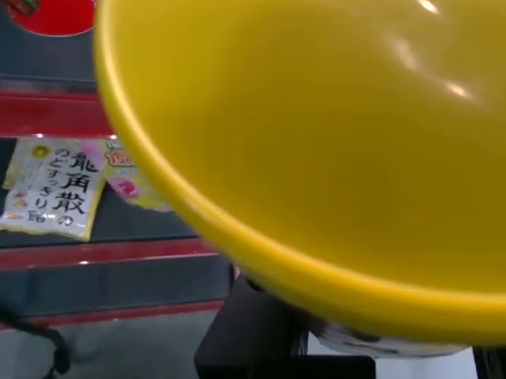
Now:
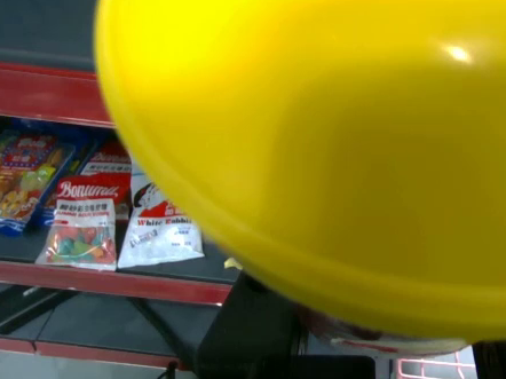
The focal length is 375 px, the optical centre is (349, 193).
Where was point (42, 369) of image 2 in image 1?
out of view
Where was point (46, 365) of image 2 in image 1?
out of view
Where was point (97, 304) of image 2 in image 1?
out of view
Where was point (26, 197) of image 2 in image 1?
out of view
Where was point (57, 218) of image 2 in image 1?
out of view
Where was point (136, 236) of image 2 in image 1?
out of view
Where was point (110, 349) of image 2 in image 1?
out of view
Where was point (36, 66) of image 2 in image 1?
out of view
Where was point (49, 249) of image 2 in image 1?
out of view
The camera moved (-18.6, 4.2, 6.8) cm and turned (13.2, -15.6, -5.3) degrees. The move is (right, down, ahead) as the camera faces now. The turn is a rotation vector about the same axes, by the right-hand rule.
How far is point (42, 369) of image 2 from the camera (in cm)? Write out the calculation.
In image 1: out of view, so can't triangulate
Estimated depth ≈ 92.3 cm
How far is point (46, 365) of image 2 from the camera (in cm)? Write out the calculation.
In image 1: out of view, so can't triangulate
Estimated depth ≈ 92.7 cm
